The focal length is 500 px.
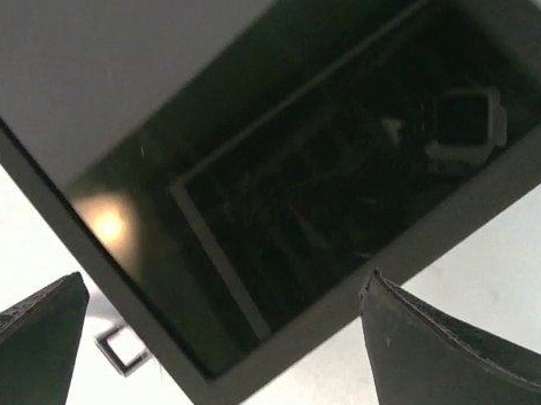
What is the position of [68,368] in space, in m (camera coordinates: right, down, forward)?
(-0.055, 0.045, 0.127)

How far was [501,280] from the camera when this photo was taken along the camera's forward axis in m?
0.298

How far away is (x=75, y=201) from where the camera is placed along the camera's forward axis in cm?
27.5

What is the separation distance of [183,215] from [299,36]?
10.3 centimetres

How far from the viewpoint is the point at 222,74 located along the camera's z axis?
23.7cm

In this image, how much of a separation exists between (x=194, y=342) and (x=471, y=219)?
14.9cm

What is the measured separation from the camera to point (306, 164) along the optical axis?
23.0 centimetres

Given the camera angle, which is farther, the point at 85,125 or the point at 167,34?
the point at 85,125

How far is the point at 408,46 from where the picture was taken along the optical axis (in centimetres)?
20.9

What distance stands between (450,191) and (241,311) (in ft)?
0.374

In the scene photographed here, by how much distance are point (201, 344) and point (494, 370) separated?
0.198 m

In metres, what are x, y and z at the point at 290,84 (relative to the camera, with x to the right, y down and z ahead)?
(0.008, -0.053, 0.227)

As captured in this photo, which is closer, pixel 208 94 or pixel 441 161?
pixel 441 161

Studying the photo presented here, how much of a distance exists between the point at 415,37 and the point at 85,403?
382mm

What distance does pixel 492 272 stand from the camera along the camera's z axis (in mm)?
299

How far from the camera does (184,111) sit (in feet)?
0.807

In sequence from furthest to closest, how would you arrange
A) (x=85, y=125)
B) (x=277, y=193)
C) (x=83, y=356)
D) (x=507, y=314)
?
1. (x=83, y=356)
2. (x=507, y=314)
3. (x=85, y=125)
4. (x=277, y=193)

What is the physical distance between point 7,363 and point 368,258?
16.6 cm

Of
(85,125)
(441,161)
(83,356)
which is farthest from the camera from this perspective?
(83,356)

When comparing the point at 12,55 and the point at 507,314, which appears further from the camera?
the point at 507,314

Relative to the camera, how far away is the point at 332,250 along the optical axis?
0.757 feet

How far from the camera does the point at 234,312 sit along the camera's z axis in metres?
0.251

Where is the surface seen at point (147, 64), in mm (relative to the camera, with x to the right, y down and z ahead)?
(-62, -69, 249)
